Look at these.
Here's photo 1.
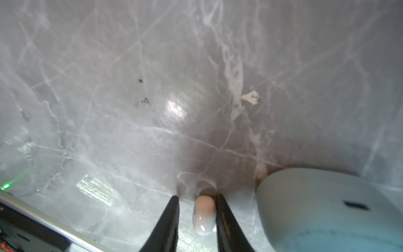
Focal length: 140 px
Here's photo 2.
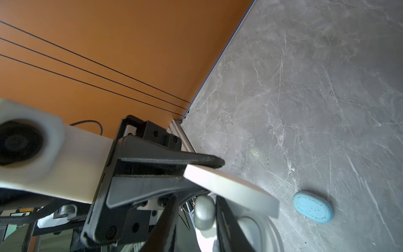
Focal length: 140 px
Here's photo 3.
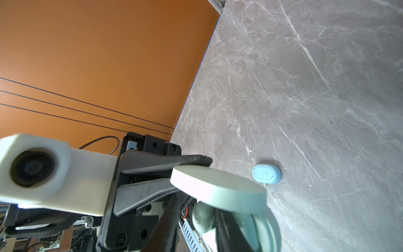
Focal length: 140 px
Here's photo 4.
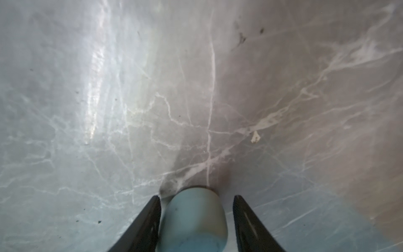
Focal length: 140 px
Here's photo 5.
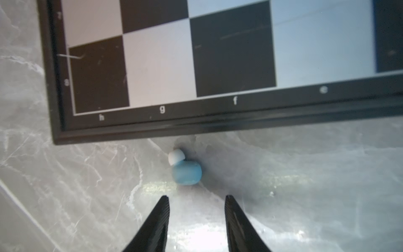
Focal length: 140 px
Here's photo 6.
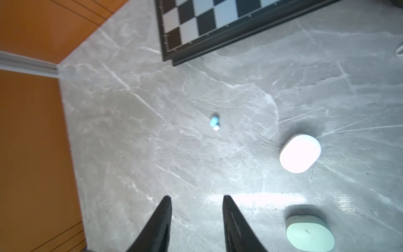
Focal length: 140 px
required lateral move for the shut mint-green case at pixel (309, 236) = Right.
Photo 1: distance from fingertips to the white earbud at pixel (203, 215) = 1.0 cm.
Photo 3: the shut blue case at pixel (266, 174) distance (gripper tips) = 27.0 cm.
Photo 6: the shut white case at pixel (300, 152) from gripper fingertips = 19.5 cm.
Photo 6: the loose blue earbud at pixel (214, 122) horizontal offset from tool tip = Right 3.8 cm.
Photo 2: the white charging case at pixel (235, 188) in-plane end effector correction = Right 1.8 cm; up 3.3 cm.
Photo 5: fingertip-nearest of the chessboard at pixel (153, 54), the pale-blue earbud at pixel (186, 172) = The pale-blue earbud.
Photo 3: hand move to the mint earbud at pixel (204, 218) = Right 0.6 cm; down 0.6 cm; back 0.6 cm.
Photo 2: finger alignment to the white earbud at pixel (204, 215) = Right 0.6 cm; down 0.4 cm.
